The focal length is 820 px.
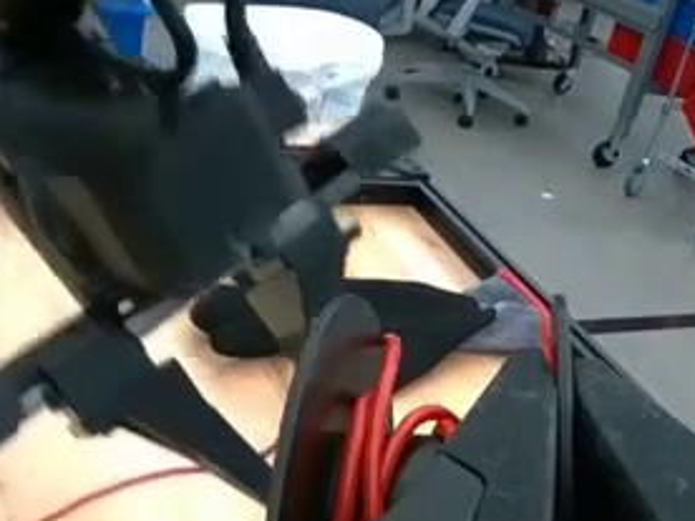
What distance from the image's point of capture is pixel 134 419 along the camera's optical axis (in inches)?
9.63

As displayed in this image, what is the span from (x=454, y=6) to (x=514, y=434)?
11.880 feet

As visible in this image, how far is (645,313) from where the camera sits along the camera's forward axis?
2.285 meters

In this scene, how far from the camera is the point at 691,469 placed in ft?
0.227

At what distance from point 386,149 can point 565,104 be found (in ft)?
13.550

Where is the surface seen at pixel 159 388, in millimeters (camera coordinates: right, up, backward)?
(-53, -37, -248)

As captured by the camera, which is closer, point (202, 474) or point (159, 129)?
point (159, 129)

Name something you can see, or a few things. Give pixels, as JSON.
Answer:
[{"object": "cord", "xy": [376, 434]}]

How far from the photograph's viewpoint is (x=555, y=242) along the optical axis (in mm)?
2598

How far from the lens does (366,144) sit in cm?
27.6

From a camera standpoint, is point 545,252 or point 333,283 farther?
point 545,252

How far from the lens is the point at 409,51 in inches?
152.62

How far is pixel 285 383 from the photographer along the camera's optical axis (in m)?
0.451

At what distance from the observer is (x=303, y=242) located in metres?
0.253

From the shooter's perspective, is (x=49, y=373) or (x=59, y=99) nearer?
(x=59, y=99)

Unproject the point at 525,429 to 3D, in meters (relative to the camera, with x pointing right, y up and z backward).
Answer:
(0.018, -0.017, -0.079)

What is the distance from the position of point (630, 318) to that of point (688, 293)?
0.361 meters

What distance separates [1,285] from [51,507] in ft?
0.563
